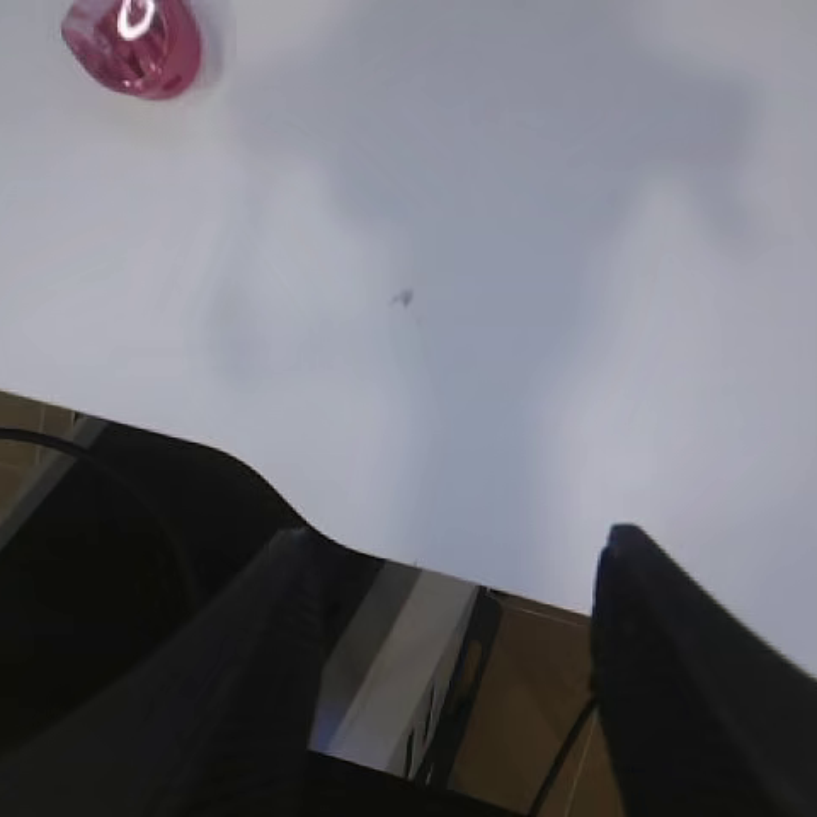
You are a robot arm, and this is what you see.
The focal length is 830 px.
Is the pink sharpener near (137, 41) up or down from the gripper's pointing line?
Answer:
up
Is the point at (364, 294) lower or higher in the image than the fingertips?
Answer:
higher
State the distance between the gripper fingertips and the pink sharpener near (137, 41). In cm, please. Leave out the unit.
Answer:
22.4
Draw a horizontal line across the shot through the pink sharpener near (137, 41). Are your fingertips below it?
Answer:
yes
